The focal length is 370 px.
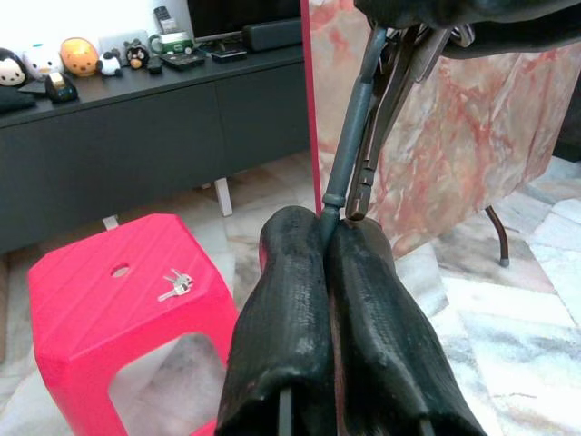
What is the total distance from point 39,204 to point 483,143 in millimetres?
1184

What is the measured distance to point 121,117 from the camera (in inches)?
40.57

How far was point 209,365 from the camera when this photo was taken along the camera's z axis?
97.6cm

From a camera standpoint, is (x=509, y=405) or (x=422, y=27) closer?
(x=422, y=27)

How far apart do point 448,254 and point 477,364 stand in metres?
0.414

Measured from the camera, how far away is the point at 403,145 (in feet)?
2.388

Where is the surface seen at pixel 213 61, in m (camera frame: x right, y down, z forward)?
(-0.266, -0.520, 1.251)

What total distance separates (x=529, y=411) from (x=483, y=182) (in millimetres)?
554

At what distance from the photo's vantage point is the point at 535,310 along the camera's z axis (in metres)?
1.055

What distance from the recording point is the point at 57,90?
3.155 ft

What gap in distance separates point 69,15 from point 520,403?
5.584 ft

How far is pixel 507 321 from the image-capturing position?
40.65 inches

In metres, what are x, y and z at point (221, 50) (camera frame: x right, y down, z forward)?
(-0.250, -0.582, 1.307)

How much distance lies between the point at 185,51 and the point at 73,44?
364 mm

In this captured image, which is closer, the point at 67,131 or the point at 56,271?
the point at 56,271

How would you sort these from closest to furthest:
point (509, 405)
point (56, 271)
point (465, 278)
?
point (56, 271)
point (509, 405)
point (465, 278)

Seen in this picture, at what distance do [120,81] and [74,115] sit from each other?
22.2cm

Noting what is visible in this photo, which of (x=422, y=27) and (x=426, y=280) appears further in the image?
(x=426, y=280)

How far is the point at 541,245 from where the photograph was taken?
1.267 metres

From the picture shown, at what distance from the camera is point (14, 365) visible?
102.0 centimetres

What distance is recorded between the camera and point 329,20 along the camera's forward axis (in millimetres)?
515

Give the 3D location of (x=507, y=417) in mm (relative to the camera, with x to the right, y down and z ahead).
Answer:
(486, 457, 828)

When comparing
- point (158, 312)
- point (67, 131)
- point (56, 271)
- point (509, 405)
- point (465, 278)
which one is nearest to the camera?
point (158, 312)
